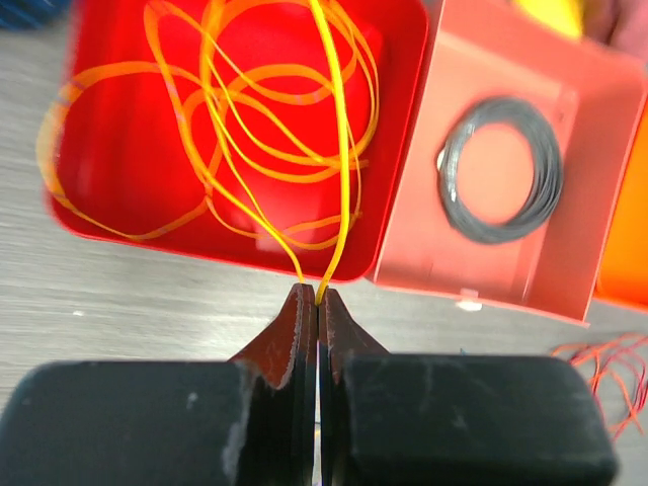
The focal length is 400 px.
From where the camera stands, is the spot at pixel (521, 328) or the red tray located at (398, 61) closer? the red tray located at (398, 61)
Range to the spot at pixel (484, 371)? roughly 3.3 centimeters
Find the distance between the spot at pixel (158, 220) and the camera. roughly 26.2 centimeters
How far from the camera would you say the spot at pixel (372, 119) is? roughly 28.9 centimeters
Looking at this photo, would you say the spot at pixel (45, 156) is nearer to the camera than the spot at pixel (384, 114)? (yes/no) yes
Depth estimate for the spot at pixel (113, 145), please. roughly 24.9 centimeters
